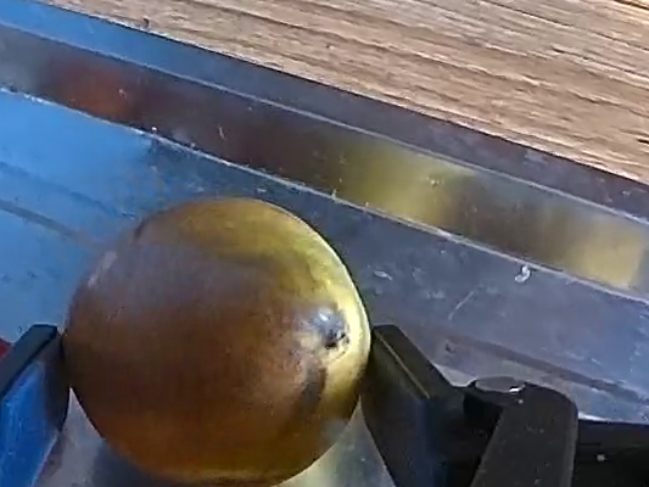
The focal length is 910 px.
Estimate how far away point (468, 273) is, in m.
0.19
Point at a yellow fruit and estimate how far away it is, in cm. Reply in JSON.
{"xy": [213, 341], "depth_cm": 11.3}
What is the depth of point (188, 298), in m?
0.12
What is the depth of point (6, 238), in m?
0.21
